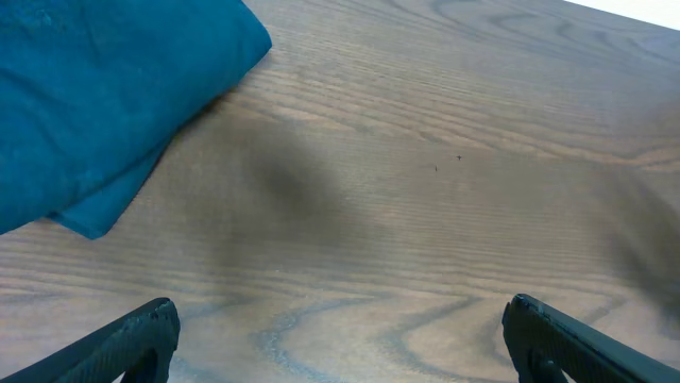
Operator: how far is the navy cloth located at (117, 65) away from the gripper tips
Round it.
Robot: 27 centimetres
